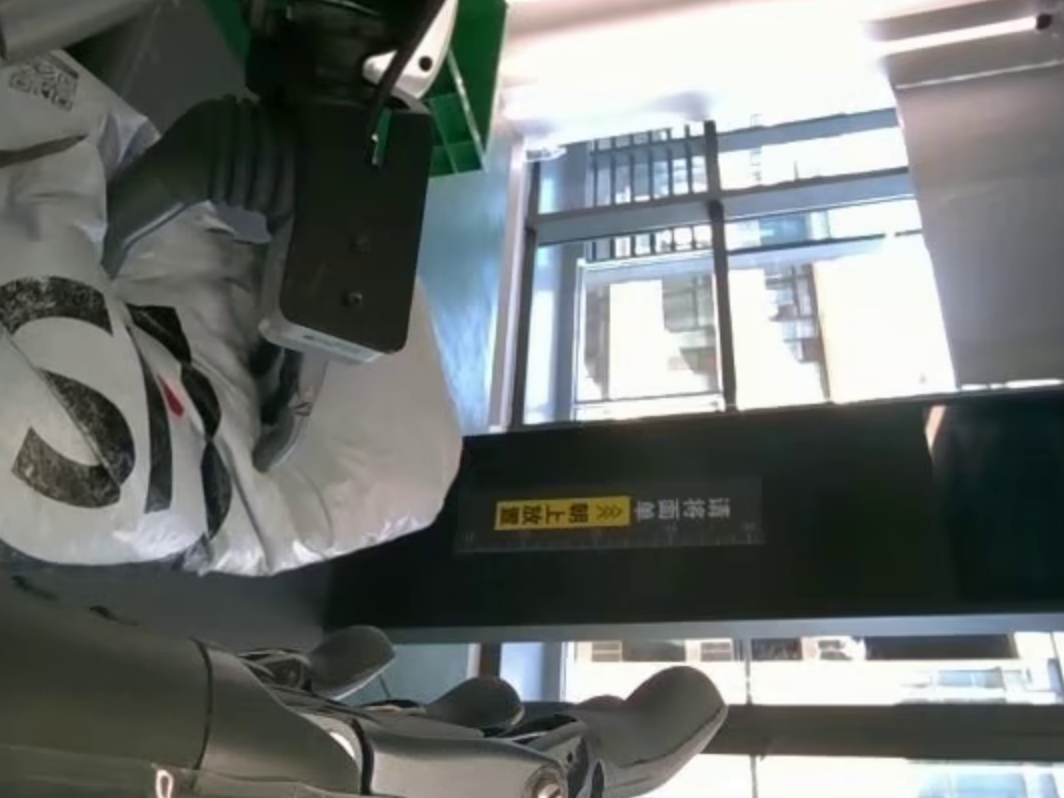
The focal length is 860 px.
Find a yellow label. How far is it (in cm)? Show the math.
Position in the image: (593, 511)
Edge pixels: (496, 516), (630, 511)
Span in the image = √((630 - 496)² + (516 - 511)²) = 134 px
Real span ≈ 8.9 cm
Distance from the camera = focal length · real span / span in the image = 860 · 8.9 / 134 = 57.1 cm
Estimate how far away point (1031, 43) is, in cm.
328.8
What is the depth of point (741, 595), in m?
0.513
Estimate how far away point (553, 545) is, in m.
0.561
